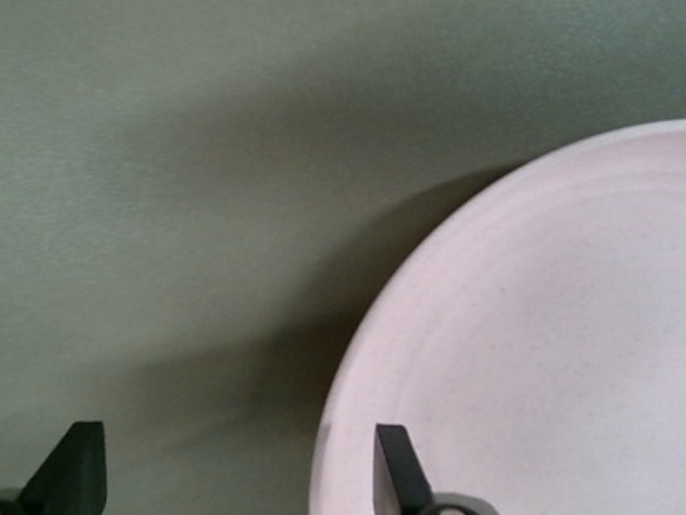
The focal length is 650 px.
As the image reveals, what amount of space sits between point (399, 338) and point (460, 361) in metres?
0.023

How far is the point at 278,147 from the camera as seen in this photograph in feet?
0.619

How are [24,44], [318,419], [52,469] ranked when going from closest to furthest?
1. [52,469]
2. [24,44]
3. [318,419]

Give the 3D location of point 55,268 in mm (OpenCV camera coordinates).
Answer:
(-86, 3, 185)

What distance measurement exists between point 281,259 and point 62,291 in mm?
67

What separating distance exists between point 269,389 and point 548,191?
0.101m

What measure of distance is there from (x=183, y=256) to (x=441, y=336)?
80 mm

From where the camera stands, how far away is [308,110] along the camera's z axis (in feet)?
0.617

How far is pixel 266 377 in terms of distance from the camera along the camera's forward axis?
0.198m

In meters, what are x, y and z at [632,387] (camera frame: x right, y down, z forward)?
(0.089, 0.040, 0.209)

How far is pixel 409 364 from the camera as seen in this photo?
0.194 meters

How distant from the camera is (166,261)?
0.189 metres

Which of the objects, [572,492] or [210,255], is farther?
[572,492]

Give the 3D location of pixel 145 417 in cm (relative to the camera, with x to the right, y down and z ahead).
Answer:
(-6.1, 4.9, 19.5)

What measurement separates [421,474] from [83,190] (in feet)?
0.400

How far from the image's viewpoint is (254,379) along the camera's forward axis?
19.8cm

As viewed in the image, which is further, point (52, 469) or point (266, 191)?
point (266, 191)

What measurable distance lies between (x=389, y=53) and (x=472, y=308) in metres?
0.079

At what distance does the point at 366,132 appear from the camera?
7.53 inches

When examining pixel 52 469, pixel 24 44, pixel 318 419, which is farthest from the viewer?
pixel 318 419

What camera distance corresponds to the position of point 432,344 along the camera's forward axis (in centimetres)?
19.6

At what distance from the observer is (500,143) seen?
0.197 m
